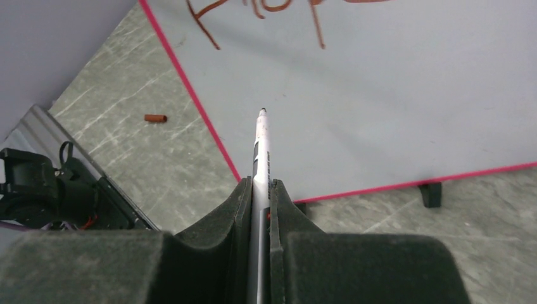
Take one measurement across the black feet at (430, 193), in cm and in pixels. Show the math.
True size ≈ 2.8 cm
Edge pixels: (430, 183), (431, 207)
Size in pixels = sqrt((431 - 430)^2 + (207 - 183)^2) = 24 px
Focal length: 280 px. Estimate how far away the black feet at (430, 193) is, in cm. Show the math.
Depth = focal length * true size / size in pixels = 280 * 2.8 / 24 = 32.7 cm
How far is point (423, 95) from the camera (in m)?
0.238
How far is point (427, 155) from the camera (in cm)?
28.5
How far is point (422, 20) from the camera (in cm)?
19.7
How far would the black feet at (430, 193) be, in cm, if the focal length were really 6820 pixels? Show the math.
Depth = focal length * true size / size in pixels = 6820 * 2.8 / 24 = 795.7 cm
